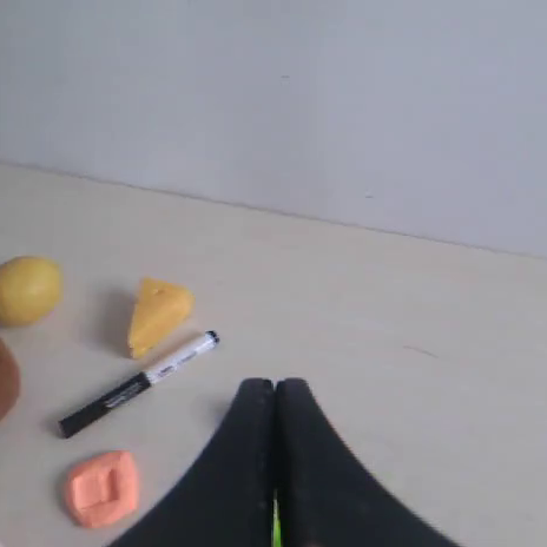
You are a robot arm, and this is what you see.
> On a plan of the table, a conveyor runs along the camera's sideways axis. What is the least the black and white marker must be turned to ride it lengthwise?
38 degrees
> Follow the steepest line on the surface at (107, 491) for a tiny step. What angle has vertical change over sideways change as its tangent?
7 degrees
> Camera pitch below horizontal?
49 degrees
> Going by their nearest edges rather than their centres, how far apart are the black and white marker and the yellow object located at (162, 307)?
2.0 centimeters
